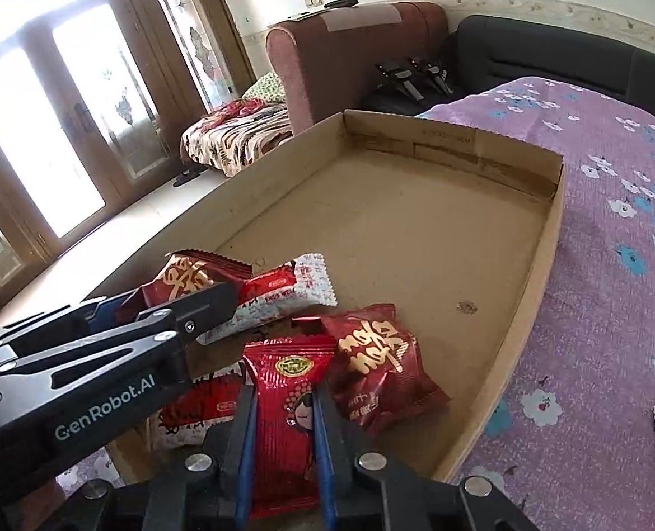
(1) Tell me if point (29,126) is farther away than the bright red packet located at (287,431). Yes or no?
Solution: Yes.
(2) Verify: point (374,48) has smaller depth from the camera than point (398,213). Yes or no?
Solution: No.
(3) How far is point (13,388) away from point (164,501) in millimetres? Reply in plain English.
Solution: The segment joining point (13,388) and point (164,501) has a length of 52 mm.
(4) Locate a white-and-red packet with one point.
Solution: (287,291)
